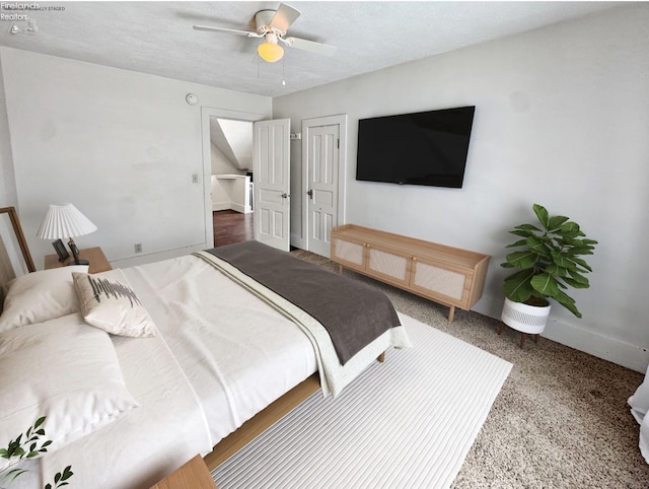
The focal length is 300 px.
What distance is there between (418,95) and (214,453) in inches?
133

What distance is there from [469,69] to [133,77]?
3.70 meters

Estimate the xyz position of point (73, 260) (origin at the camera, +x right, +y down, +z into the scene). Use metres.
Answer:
(-2.14, 0.13, 2.53)

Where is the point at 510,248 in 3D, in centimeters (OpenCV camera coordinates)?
(168, 3, 267)

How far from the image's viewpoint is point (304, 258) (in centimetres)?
448

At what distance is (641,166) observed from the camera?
2014 millimetres

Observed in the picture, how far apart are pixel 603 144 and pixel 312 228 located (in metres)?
3.32

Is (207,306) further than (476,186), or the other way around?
(476,186)

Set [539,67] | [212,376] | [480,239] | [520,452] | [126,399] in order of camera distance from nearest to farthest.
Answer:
[126,399]
[212,376]
[520,452]
[539,67]
[480,239]

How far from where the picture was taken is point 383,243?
328cm

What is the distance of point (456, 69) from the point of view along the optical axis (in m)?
2.79

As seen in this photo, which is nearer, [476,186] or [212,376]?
[212,376]

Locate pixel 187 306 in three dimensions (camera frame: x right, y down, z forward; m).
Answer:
(-0.81, 0.37, 1.75)

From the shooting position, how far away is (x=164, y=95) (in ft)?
12.4

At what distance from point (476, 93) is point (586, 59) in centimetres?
76

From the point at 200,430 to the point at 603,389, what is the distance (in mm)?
2515

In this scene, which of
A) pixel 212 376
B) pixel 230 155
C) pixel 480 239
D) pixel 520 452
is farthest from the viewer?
pixel 230 155

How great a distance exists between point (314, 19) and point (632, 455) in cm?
326

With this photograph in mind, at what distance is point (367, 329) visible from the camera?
1783 millimetres

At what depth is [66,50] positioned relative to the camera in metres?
2.85

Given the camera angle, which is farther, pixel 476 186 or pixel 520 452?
pixel 476 186

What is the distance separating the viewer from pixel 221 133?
22.0 feet

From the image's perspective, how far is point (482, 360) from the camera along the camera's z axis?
89.0 inches
